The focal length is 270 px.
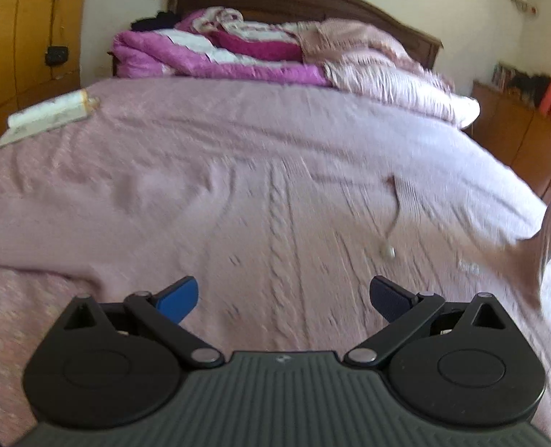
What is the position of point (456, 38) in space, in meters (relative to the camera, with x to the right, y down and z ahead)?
(1.446, -1.468, 1.383)

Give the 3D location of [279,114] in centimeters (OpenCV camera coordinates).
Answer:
(0.9, -25.2, 58.4)

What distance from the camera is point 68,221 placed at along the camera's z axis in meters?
0.22

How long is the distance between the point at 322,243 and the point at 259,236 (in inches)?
2.32

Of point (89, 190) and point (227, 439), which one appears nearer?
point (227, 439)

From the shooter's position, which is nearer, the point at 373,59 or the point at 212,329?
the point at 212,329

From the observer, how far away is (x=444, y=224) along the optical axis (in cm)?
30.8

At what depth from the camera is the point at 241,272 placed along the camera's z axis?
20.9 centimetres

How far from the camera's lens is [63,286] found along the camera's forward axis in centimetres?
16.0

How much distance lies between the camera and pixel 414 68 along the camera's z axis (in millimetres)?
1018

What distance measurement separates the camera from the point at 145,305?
8.3 centimetres

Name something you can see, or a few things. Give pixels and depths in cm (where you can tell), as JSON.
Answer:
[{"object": "bed", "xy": [265, 113], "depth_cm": 57.2}, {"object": "white tube", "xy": [49, 113]}, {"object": "pink cable-knit cardigan", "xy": [280, 221]}]

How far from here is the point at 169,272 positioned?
0.644ft

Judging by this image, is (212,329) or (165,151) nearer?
(212,329)

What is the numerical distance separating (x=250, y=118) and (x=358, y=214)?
33.5cm

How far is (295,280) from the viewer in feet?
0.69

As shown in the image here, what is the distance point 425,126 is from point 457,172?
1.471 feet

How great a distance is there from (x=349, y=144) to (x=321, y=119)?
148 mm
